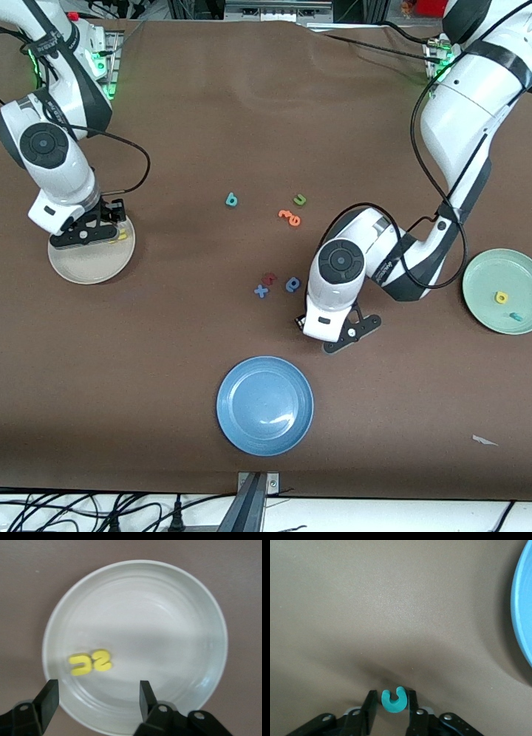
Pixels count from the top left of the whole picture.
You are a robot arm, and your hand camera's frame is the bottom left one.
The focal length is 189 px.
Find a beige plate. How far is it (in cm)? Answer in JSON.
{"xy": [159, 624], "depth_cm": 21.8}
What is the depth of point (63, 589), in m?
0.205
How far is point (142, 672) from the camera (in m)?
0.228
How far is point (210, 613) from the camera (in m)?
0.203
